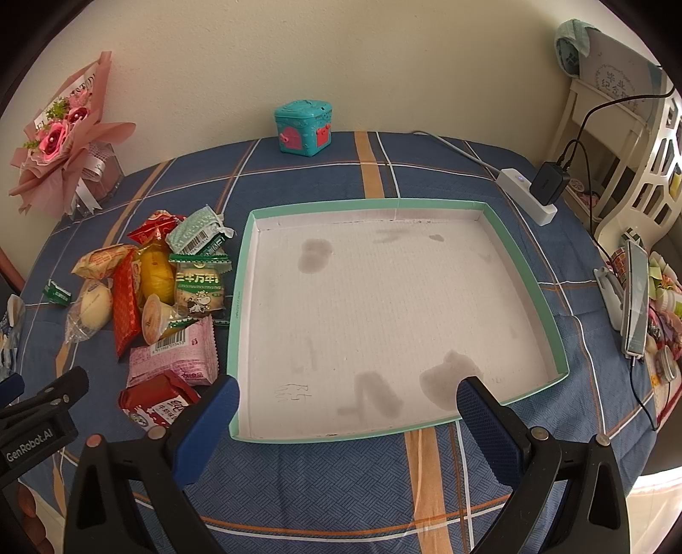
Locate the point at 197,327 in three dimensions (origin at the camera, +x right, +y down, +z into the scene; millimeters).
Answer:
(-127, 24, 199)

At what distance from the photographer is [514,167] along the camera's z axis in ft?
1.365

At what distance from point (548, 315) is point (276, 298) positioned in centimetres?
27.1

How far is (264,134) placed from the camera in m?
0.437

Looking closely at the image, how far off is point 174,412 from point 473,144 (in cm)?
66.6

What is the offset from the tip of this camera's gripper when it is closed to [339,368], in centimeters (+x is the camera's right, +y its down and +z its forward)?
(-0.5, 1.9, 7.8)

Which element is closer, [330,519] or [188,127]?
[330,519]

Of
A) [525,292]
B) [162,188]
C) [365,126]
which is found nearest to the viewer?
[525,292]

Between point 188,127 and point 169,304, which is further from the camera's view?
point 188,127

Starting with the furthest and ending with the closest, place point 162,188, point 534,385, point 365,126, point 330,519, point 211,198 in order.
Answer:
1. point 365,126
2. point 162,188
3. point 211,198
4. point 534,385
5. point 330,519

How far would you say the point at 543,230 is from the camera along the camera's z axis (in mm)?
310

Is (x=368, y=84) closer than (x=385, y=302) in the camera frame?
No

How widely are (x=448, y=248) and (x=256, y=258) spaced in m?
0.212

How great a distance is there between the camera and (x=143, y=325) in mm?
197

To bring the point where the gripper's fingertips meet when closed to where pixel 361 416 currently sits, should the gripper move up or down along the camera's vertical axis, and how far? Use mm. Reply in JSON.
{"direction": "down", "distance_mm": 53}

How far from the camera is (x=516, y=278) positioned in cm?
24.7

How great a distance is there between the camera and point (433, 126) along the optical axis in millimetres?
441

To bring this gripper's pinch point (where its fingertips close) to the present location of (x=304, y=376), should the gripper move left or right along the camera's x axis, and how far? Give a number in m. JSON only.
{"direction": "left", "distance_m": 0.034}

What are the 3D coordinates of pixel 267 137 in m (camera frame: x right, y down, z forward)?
(-0.159, -0.331, 0.442)

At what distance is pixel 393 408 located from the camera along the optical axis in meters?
0.190

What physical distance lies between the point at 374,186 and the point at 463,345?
0.786ft

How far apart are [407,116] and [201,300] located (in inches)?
19.67

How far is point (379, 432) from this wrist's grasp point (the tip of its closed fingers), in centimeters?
6.2

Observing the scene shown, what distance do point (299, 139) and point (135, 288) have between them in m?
0.326

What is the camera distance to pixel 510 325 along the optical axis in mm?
225

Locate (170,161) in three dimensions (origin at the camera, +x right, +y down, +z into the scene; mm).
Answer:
(-385, -305, 422)

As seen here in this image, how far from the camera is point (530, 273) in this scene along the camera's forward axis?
0.746 ft
